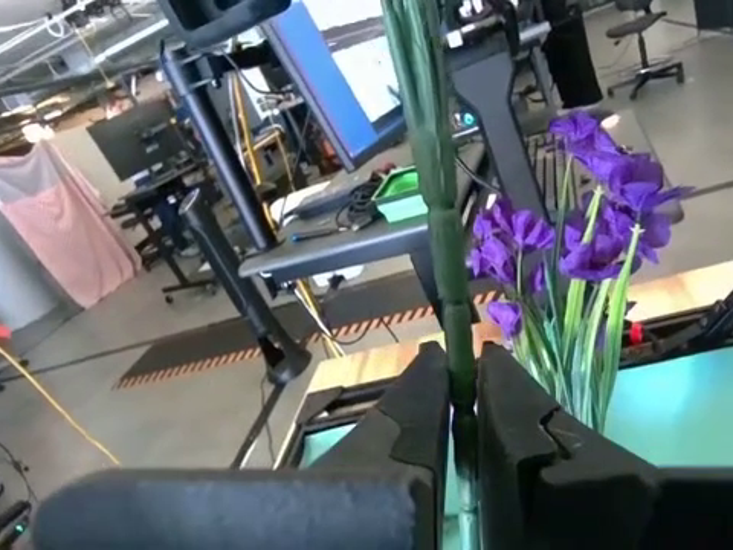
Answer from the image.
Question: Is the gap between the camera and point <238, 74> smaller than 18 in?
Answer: no

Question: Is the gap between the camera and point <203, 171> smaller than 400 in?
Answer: yes

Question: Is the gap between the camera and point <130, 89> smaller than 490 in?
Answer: yes

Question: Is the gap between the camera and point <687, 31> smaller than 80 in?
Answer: no

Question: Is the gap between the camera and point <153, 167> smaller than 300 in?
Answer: yes

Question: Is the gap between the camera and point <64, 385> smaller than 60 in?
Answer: no

